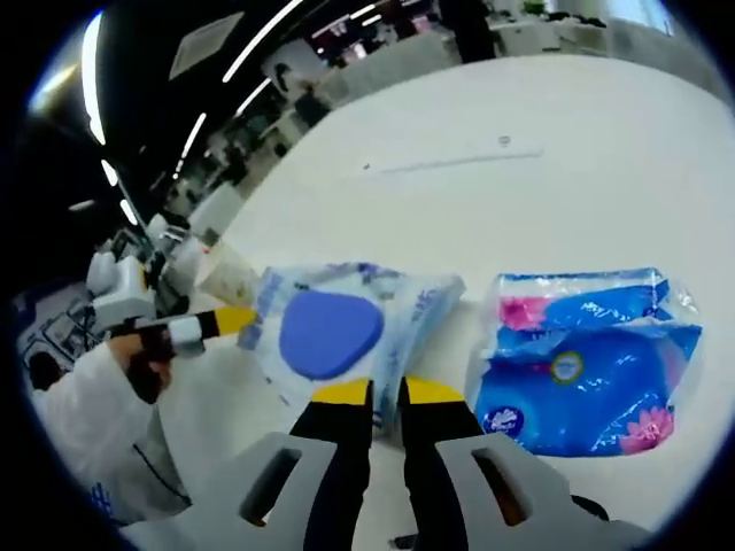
Prompt: Which object, the surface at (508,327) or the surface at (408,309), has more distance to the camera?
Response: The surface at (408,309)

Prompt: between the surface at (248,416) and the surface at (504,313) which is further from camera
Response: The surface at (248,416)

Prompt: Estimate the camera's range to the surface at (342,374).
Response: Approx. 0.154 m

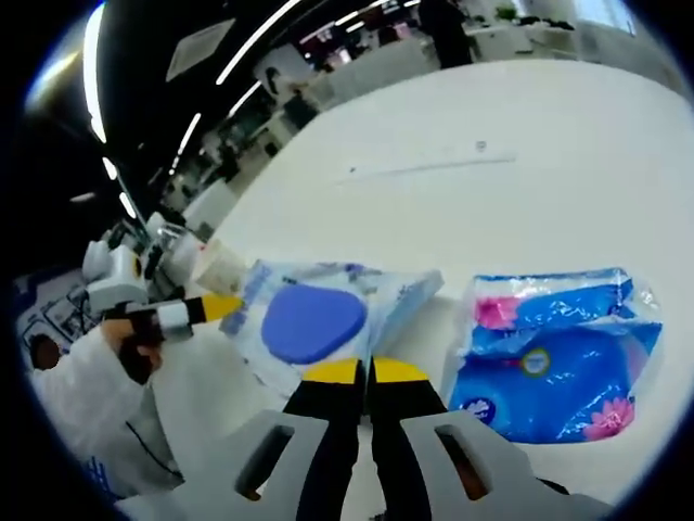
Prompt: Which object, the surface at (275,357) or the surface at (359,159), has more distance to the camera?
Response: The surface at (359,159)

Prompt: between the surface at (467,276) and the surface at (382,177) which is further from camera
Response: The surface at (382,177)

Prompt: Estimate the camera's range to the surface at (343,211).
Response: Approx. 0.291 m

